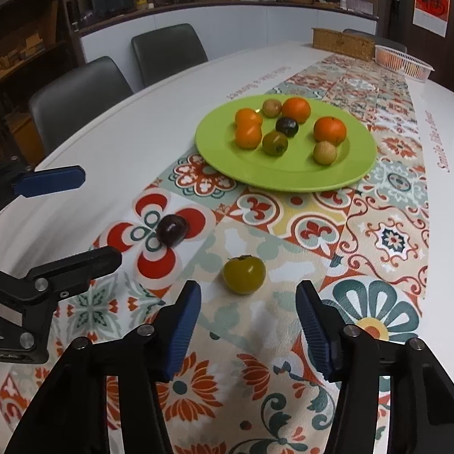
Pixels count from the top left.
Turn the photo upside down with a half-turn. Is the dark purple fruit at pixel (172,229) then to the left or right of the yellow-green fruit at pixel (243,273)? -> right
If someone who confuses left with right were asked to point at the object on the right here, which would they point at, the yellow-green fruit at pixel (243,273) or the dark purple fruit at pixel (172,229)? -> the dark purple fruit
